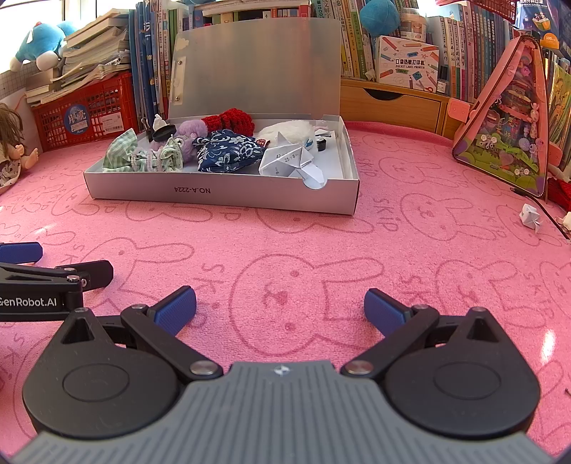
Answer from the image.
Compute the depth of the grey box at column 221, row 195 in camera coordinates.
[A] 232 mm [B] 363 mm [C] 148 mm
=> A
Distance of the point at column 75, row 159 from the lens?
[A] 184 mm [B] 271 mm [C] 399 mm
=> C
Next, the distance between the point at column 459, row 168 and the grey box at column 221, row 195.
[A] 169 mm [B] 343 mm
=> B
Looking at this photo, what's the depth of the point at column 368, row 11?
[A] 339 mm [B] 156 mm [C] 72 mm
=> A
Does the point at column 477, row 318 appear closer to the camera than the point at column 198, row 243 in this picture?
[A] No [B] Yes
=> B
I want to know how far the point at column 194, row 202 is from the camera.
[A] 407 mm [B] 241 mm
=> B
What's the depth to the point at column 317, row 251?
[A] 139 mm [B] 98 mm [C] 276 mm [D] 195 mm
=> D
